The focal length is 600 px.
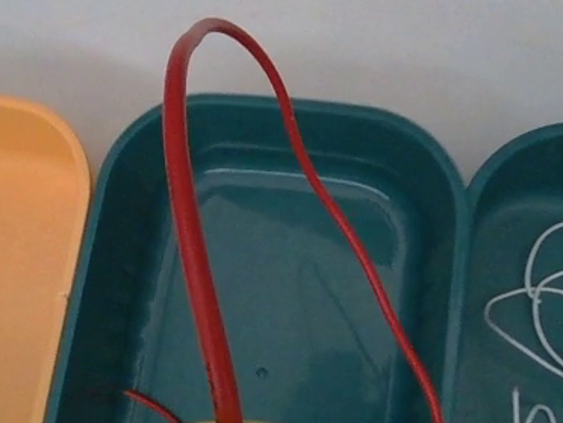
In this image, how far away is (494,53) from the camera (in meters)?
0.341

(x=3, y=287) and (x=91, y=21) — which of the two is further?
(x=91, y=21)

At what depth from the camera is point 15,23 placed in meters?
0.367

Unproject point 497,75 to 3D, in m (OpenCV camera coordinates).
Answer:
(0.116, -0.074, 0.337)

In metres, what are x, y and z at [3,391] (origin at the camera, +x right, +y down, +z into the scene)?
(-0.151, 0.098, 0.306)

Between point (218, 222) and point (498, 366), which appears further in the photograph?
point (218, 222)

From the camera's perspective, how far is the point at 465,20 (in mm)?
347

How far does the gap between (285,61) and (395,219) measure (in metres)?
0.112

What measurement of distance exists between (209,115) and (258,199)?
61 millimetres

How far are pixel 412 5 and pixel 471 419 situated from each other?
0.741 ft

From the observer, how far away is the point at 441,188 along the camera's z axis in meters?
0.263

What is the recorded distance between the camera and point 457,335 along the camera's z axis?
23.7cm

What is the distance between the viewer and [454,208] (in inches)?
9.86

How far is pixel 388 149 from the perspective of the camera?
10.95 inches

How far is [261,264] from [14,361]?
0.145m

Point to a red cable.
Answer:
(195, 256)

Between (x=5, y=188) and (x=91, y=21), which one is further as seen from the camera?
(x=91, y=21)

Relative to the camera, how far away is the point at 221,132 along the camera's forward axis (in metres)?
0.295
